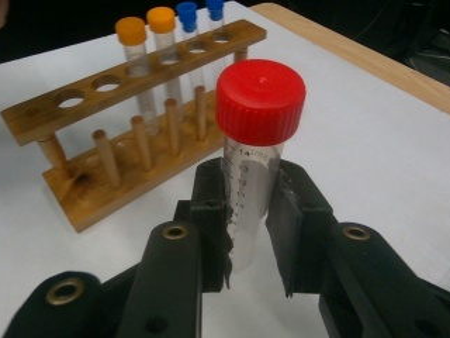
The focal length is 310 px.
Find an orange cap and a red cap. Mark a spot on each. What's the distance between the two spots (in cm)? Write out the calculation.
Orange cap: pixel (130, 26), depth ≈ 21.5 cm
Red cap: pixel (260, 88), depth ≈ 5.9 cm
Offset across the image ≈ 11.0 cm
Depth offset = 21.5 − 5.9 = 15.6 cm
Distance = √(offset across the image² + depth offset²) = √(11.0² + 15.6²) = 19.1 cm
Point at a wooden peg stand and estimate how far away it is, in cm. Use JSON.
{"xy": [99, 179], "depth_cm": 26.4}
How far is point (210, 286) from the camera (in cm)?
8.0
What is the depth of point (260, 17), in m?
0.52
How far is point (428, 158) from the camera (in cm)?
30.6
